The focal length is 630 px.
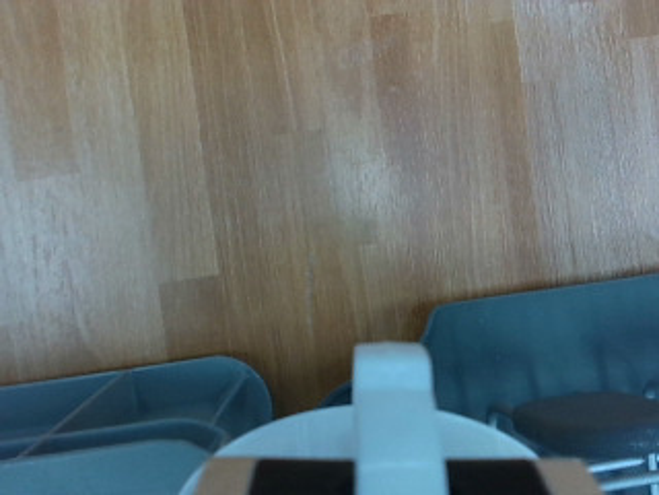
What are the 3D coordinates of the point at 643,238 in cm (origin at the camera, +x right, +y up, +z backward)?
(14.1, 0.4, -29.4)

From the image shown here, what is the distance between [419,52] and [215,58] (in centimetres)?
9.2

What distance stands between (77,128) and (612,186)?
0.243 metres

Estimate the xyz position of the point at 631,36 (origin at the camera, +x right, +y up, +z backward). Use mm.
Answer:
(134, 97, -293)

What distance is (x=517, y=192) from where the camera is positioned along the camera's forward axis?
29.0 cm

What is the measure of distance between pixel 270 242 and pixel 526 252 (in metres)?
0.117

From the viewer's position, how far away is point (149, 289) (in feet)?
0.922

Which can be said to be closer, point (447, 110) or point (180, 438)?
point (180, 438)

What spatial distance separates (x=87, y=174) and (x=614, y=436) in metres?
0.230

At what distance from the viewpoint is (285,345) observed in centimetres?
28.5

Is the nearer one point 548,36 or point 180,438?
point 180,438

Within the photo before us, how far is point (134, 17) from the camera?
27.9 centimetres

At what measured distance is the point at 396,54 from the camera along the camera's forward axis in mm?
286

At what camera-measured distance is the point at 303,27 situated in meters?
0.283

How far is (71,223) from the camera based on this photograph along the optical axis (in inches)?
10.97

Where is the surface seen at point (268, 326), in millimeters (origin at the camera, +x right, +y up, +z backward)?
(-32, -36, -285)

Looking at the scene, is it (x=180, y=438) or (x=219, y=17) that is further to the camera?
(x=219, y=17)

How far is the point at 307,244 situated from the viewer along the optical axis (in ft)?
0.935

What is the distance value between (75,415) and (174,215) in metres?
0.103

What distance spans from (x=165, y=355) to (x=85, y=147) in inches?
3.87

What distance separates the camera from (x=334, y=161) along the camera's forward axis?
0.285 m
